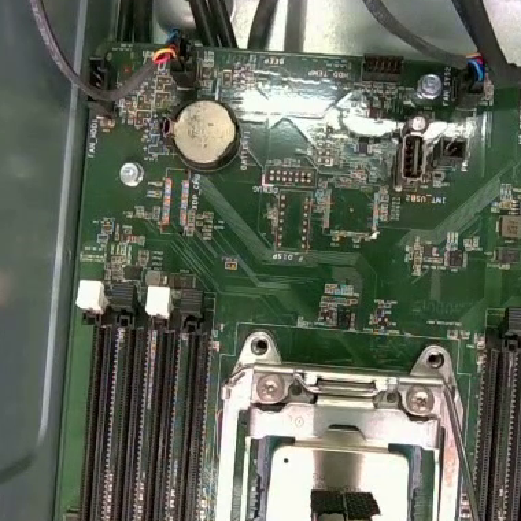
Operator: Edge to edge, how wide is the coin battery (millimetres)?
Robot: I'd estimate 23 mm.
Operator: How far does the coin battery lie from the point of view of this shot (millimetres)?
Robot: Looks like 171 mm.
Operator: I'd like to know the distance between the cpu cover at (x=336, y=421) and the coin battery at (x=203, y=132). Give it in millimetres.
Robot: Around 99 mm, point to point.
